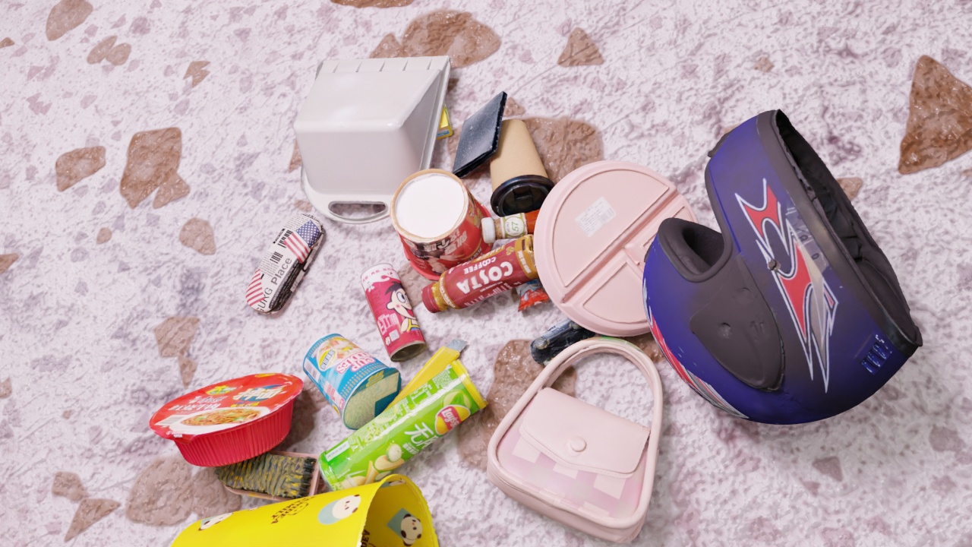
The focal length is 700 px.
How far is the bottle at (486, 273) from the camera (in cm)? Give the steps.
Opposite edges: (422, 300), (533, 254)
True size parallel to the image plane ≈ 16.1 cm
Size in pixels = √((533 - 422)² + (300 - 254)²) = 120 px
Depth = focal length · true size / size in pixels = 700 · 16.1 / 120 = 93.9 cm
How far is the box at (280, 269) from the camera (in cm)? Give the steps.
Opposite edges: (313, 216), (256, 310)
True size parallel to the image plane ≈ 16.4 cm
Size in pixels = √((313 - 256)² + (310 - 216)²) = 110 px
Depth = focal length · true size / size in pixels = 700 · 16.4 / 110 = 104.4 cm
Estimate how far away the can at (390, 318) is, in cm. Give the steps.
Opposite edges: (374, 265), (410, 359)
True size parallel to the image plane ≈ 13.8 cm
Size in pixels = √((410 - 374)² + (359 - 265)²) = 101 px
Depth = focal length · true size / size in pixels = 700 · 13.8 / 101 = 95.6 cm
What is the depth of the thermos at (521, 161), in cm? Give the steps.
Opposite edges: (516, 119), (518, 213)
True size parallel to the image plane ≈ 13.3 cm
Size in pixels = √((518 - 516)² + (213 - 119)²) = 94 px
Depth = focal length · true size / size in pixels = 700 · 13.3 / 94 = 99.0 cm
